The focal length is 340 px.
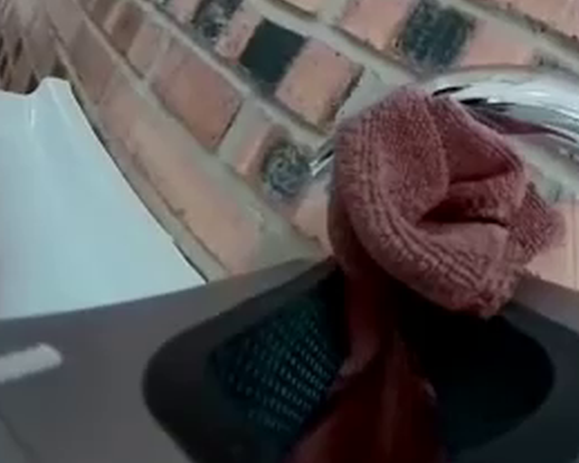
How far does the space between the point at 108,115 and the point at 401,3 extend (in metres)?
0.303

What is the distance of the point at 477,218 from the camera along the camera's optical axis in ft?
0.245

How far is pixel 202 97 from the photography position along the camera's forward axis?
0.848ft

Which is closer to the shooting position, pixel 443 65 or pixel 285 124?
pixel 443 65

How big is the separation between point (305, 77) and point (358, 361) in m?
0.171

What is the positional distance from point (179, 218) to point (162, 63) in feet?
0.439

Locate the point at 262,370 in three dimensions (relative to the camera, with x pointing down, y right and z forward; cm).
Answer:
(3.2, -0.7, 8.4)

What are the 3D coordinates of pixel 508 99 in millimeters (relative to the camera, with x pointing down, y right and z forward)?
(-37, 66, 83)

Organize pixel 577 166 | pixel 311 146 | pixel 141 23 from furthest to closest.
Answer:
1. pixel 141 23
2. pixel 311 146
3. pixel 577 166

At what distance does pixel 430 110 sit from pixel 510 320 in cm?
5.4

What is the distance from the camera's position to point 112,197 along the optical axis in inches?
12.63

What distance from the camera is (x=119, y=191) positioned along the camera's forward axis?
31.9 cm

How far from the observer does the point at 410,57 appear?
0.555ft

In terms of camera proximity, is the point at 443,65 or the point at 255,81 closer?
the point at 443,65

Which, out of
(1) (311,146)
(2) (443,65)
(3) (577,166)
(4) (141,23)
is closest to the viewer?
(3) (577,166)

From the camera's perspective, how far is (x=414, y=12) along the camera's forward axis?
0.529 feet

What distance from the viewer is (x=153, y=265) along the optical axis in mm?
300

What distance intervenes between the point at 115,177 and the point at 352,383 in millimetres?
288

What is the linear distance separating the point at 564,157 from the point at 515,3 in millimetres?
95

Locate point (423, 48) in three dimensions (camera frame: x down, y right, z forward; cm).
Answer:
(-10.3, 7.5, 16.4)

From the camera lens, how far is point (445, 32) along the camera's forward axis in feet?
0.507

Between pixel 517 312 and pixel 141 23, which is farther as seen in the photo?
pixel 141 23

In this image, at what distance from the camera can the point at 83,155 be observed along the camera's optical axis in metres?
0.333
